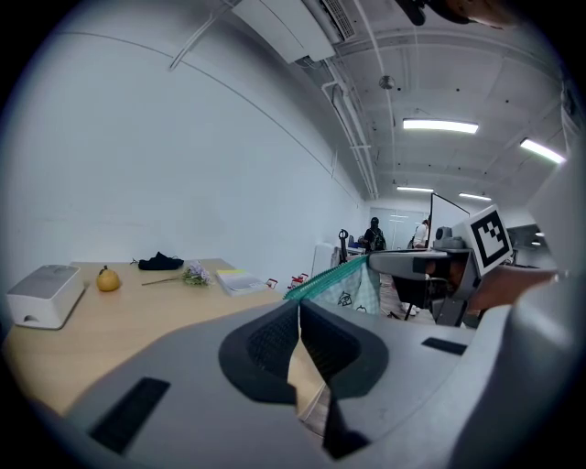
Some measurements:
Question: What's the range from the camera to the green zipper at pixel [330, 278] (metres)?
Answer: 0.158 metres

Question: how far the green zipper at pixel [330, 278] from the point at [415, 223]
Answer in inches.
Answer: 218.4 inches

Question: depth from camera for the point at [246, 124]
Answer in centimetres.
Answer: 97.9 centimetres

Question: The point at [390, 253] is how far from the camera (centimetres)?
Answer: 15.8 centimetres

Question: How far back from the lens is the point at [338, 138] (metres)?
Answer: 2.574 metres

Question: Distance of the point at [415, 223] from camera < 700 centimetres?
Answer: Yep

